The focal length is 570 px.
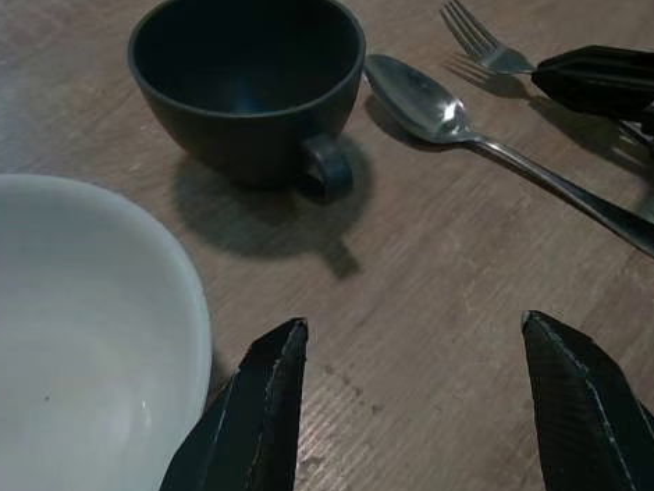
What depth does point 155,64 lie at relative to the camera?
25.5 centimetres

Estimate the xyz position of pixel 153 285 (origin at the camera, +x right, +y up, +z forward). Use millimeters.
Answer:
(-58, -14, 193)

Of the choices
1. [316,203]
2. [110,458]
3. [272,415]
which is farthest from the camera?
[316,203]

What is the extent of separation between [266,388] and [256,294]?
6.43 inches

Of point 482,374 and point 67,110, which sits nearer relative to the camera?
point 482,374

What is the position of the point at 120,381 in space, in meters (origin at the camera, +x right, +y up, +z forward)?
(-0.076, -0.051, 0.211)

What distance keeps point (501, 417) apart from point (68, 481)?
0.159 metres

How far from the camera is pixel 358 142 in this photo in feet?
0.968

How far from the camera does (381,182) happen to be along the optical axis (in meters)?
0.279

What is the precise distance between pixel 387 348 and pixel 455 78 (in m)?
0.178

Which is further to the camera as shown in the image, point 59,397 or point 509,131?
point 509,131

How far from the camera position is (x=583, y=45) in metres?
0.353

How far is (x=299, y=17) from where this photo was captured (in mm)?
267

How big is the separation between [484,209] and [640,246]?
7.6 cm

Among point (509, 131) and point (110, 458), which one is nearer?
point (110, 458)

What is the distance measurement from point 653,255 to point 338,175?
0.157 meters

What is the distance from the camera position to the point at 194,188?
279mm

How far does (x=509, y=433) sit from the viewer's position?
8.41 inches

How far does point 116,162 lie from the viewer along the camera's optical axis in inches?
11.50

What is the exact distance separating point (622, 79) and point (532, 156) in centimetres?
6.0

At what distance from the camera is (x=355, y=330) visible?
234 millimetres

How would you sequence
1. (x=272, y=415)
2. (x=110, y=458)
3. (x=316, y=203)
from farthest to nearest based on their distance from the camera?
(x=316, y=203) → (x=110, y=458) → (x=272, y=415)

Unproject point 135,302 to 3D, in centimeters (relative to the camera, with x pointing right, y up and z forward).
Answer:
(-6.7, -2.0, 20.4)
